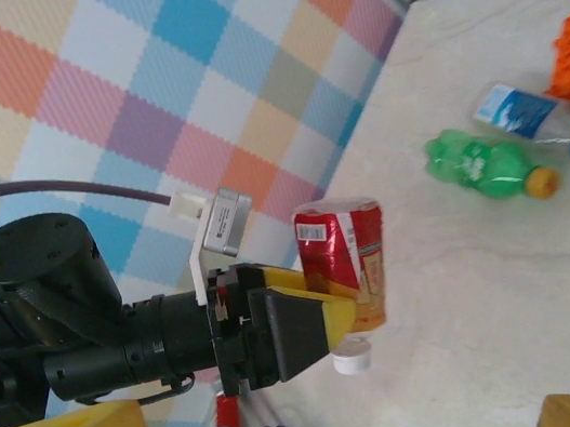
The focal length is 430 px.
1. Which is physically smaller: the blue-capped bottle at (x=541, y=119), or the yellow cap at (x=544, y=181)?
the yellow cap
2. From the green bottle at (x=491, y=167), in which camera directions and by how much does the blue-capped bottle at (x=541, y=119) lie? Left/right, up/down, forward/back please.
3.7 cm to the right, 3.9 cm up, 3.0 cm back
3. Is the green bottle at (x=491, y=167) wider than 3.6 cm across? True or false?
true
